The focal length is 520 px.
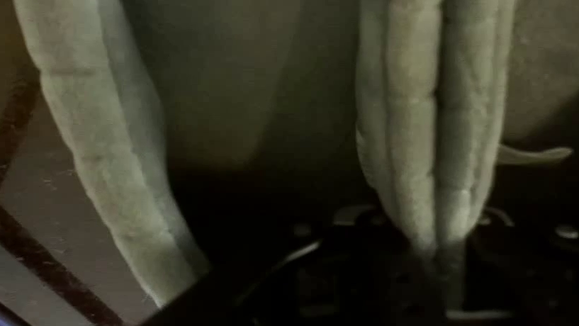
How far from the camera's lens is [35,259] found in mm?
277

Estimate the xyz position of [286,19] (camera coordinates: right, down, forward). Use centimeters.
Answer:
(-0.1, -3.5, 12.6)

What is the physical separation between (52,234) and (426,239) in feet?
0.669

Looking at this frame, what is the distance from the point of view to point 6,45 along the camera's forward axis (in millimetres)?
180

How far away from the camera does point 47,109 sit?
0.662ft

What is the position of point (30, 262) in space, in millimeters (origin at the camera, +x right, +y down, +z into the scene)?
(-134, 51, 279)

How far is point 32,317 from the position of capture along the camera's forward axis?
31.8cm

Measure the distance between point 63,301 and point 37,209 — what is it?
3.26 inches

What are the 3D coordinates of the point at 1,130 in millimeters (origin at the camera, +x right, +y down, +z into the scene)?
(-114, -13, 211)

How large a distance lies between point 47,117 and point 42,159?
0.086ft

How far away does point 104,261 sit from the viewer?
278 mm

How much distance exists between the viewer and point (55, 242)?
0.268 m

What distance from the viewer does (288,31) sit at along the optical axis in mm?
128

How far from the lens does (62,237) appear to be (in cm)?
26.5

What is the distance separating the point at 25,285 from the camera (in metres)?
0.295
